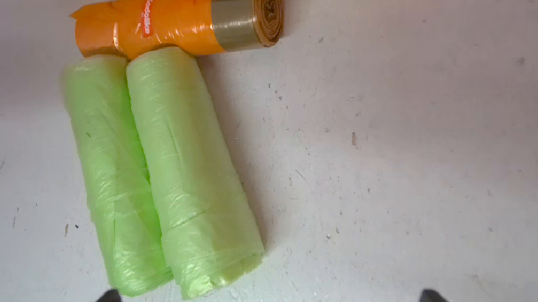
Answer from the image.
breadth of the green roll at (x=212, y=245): 4.8 cm
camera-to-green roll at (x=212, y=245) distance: 19.5 cm
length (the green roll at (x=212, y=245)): 13.6 cm
